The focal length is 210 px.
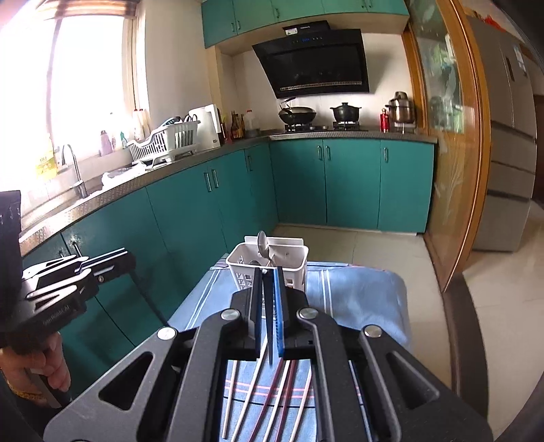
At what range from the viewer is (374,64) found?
1.323 m

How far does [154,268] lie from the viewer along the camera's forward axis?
73.0 cm

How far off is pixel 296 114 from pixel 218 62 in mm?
921

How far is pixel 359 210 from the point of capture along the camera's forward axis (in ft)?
4.966

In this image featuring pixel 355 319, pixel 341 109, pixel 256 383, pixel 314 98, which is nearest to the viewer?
pixel 256 383

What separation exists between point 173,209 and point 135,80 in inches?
43.82

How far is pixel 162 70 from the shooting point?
109.7cm

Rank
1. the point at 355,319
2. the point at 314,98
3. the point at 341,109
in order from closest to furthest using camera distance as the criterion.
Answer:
the point at 355,319, the point at 341,109, the point at 314,98

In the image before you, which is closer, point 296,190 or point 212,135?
point 212,135

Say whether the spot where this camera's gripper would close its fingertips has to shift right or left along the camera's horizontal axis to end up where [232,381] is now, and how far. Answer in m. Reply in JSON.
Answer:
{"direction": "left", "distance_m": 0.067}

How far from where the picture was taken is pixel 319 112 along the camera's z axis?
68.39 inches

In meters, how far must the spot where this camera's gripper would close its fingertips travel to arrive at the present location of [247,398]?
0.300

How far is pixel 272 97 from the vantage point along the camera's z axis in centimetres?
182.7

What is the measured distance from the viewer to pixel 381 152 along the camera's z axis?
125.2 centimetres

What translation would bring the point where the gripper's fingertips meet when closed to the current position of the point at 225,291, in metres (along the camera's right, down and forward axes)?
(-0.115, 0.150, 0.396)

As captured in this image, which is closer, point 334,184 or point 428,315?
point 428,315

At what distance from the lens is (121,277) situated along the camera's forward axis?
59.0 cm

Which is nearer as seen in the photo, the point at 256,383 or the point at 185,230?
the point at 256,383

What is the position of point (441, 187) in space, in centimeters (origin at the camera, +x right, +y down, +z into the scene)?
(115.0, -21.9, 103.0)

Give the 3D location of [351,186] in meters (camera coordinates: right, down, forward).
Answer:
(0.613, -0.254, 1.460)

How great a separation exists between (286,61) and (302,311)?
6.317 ft

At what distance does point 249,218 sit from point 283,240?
3.253 feet

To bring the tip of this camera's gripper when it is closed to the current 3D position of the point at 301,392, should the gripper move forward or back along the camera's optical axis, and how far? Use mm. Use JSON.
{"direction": "forward", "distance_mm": 133}

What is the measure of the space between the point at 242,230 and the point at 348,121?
116.6 cm

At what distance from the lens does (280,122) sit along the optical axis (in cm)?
191.3

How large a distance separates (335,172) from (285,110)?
633 mm

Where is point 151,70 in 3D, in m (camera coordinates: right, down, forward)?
(-0.833, -1.069, 1.021)
